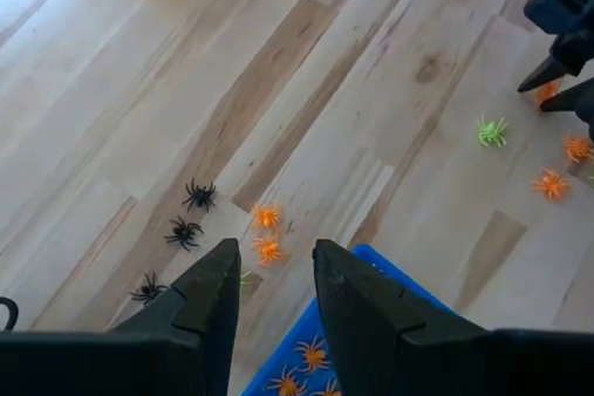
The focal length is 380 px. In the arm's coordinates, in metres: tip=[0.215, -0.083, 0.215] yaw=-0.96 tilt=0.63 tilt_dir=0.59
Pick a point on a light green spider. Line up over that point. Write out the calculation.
Light green spider: pixel (492, 129)
Spot straight below the gripper: (255, 288)
Gap right in the picture ~ 0.228 m
Gap up in the picture ~ 0.146 m
Picture right, in the arm's axes = (cos(yaw), sin(yaw)) = (cos(-0.96), sin(-0.96)) = (0.574, -0.819)
Picture up, in the arm's axes = (-sin(yaw), cos(yaw)) = (0.819, 0.574)
Move = gap right * picture right + gap up * picture up = 0.228 * (0.574, -0.819) + 0.146 * (0.819, 0.574) = (0.250, -0.103) m
Goal = tip + move = (0.215, -0.083) + (0.250, -0.103) = (0.465, -0.186) m
Distance to move = sqrt(0.250**2 + (-0.103)**2) = 0.270 m
Lined up to begin with (within 0.02 m)? 0.270 >= 0.02, so no
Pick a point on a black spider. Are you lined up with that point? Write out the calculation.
Black spider: pixel (185, 230)
Spot straight below the gripper: (255, 288)
Gap right in the picture ~ -0.062 m
Gap up in the picture ~ 0.052 m
Picture right, in the arm's axes = (cos(yaw), sin(yaw)) = (cos(-0.96), sin(-0.96)) = (0.574, -0.819)
Picture up, in the arm's axes = (-sin(yaw), cos(yaw)) = (0.819, 0.574)
Move = gap right * picture right + gap up * picture up = -0.062 * (0.574, -0.819) + 0.052 * (0.819, 0.574) = (0.007, 0.081) m
Goal = tip + move = (0.215, -0.083) + (0.007, 0.081) = (0.222, -0.002) m
Distance to move = sqrt(0.007**2 + 0.081**2) = 0.081 m
Lined up (within 0.02 m)? 0.081 >= 0.02, so no
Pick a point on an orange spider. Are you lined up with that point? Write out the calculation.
Orange spider: pixel (552, 184)
Spot straight below the gripper: (255, 288)
Gap right in the picture ~ 0.275 m
Gap up in the picture ~ 0.092 m
Picture right, in the arm's axes = (cos(yaw), sin(yaw)) = (cos(-0.96), sin(-0.96)) = (0.574, -0.819)
Picture up, in the arm's axes = (-sin(yaw), cos(yaw)) = (0.819, 0.574)
Move = gap right * picture right + gap up * picture up = 0.275 * (0.574, -0.819) + 0.092 * (0.819, 0.574) = (0.233, -0.172) m
Goal = tip + move = (0.215, -0.083) + (0.233, -0.172) = (0.448, -0.255) m
Distance to move = sqrt(0.233**2 + (-0.172)**2) = 0.290 m
Lined up (within 0.02 m)? 0.290 >= 0.02, so no
